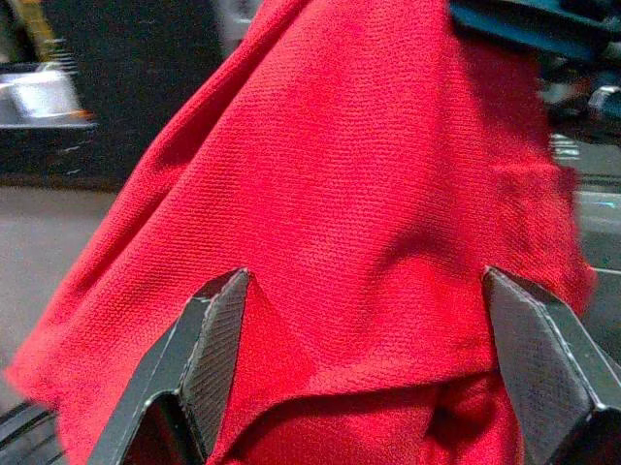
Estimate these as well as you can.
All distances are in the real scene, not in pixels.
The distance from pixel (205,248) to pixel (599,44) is 11.9 cm.
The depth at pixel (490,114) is 10.2 cm.
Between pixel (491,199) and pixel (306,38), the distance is 6.4 cm.
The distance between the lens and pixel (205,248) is 11.1 cm.
